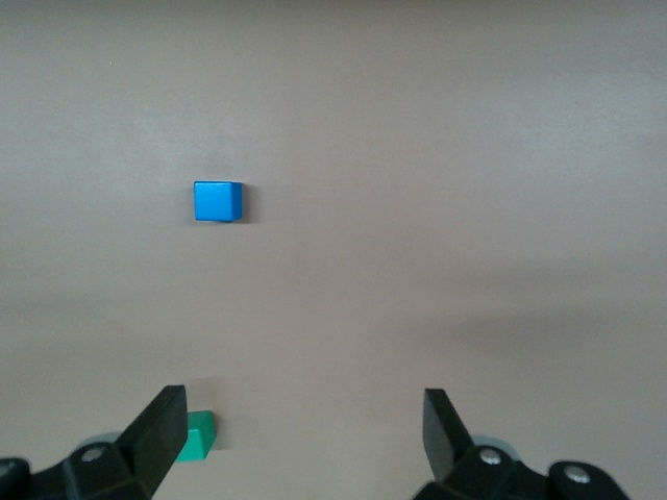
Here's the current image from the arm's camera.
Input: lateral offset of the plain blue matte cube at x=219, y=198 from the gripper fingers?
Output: left 134 mm
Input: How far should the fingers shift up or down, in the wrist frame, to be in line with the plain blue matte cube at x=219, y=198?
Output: up 86 mm
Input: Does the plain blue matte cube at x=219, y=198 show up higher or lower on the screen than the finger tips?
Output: higher
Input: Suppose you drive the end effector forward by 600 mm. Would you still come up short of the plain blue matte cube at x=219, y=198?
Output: no
